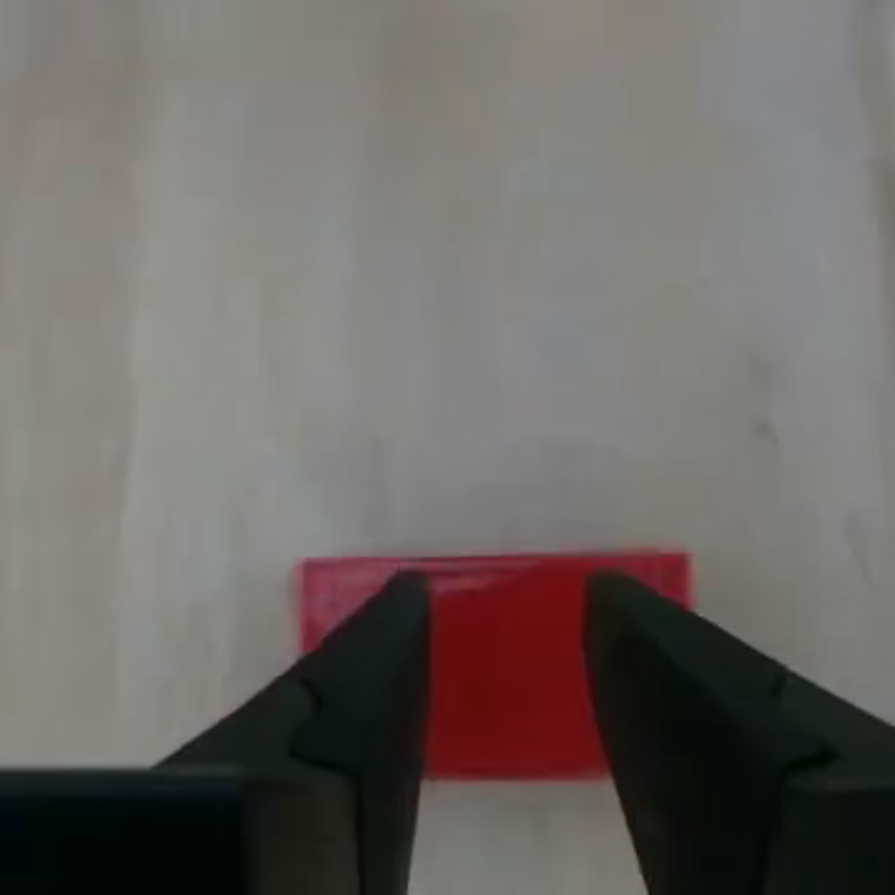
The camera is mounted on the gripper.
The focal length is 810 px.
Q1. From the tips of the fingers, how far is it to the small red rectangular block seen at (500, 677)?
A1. 0.7 in.

